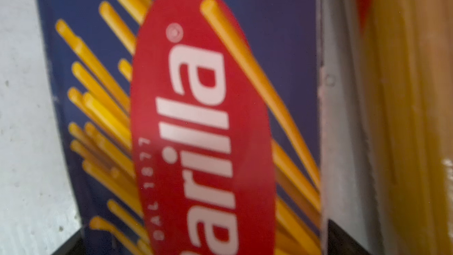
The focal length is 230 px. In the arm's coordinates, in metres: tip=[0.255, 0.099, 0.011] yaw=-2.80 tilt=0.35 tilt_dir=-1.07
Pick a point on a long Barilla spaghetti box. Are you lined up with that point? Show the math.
Long Barilla spaghetti box: pixel (194, 221)
Spot straight below the gripper: (203, 228)
Offset right in the picture ≈ -0.001 m
Offset up in the picture ≈ 0.025 m
Picture right, in the arm's axes = (cos(yaw), sin(yaw)) = (cos(-2.80), sin(-2.80)) = (-0.942, -0.335)
Picture up, in the arm's axes = (-sin(yaw), cos(yaw)) = (0.335, -0.942)
Move = offset right · picture right + offset up · picture up = -0.001 · (-0.942, -0.335) + 0.025 · (0.335, -0.942) = (0.009, -0.023) m
Target = tip + move = (0.255, 0.099) + (0.009, -0.023) = (0.264, 0.076) m
Distance to move = √(0.009² + (-0.023)²) = 0.025 m
Lined up (within 0.02 m)? 0.025 ≥ 0.02, so no
